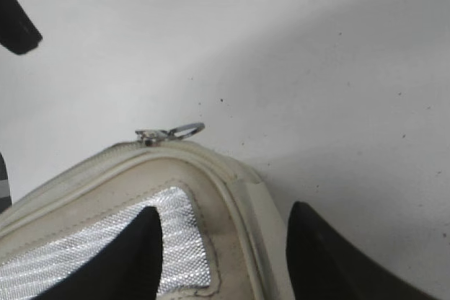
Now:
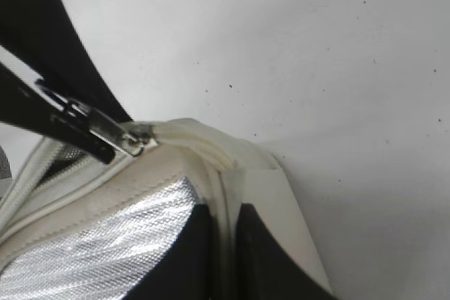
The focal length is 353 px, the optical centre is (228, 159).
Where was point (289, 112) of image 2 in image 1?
[273, 126]
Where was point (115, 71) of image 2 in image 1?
[113, 81]
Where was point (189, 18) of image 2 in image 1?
[185, 38]
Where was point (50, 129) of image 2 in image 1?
moved
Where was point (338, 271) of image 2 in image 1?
hidden
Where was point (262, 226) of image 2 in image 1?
on the gripper
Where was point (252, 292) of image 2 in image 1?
on the gripper
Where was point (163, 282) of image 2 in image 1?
on the gripper
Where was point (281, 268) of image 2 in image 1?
on the gripper
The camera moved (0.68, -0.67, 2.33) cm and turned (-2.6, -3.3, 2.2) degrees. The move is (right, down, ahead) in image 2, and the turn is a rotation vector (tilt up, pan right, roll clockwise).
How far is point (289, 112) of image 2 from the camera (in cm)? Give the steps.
Match in image 1: (273, 126)
Lens distortion: small
Corrected for the turn = (273, 126) rotated by (2.6, 3.3, -2.2) degrees = (293, 107)
Disparity in y = 107 - 112 = -5 px, too small to triangulate
Depth by eye: about 23.6 cm
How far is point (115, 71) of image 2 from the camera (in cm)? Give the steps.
Match in image 1: (113, 81)
Lens distortion: small
Corrected for the turn = (113, 81) rotated by (2.6, 3.3, -2.2) degrees = (131, 70)
Disparity in x = 131 - 115 = 16 px
Pixels from centre = 131 - 228 = -97 px
Depth = (focal length * move right - pixels from centre * move ahead) / disparity = (353 * 0.68 - (-97) * 2.33) / 16 = (240.04 - (-226.01)) / 16 = 466.05 / 16 = 29.1 cm
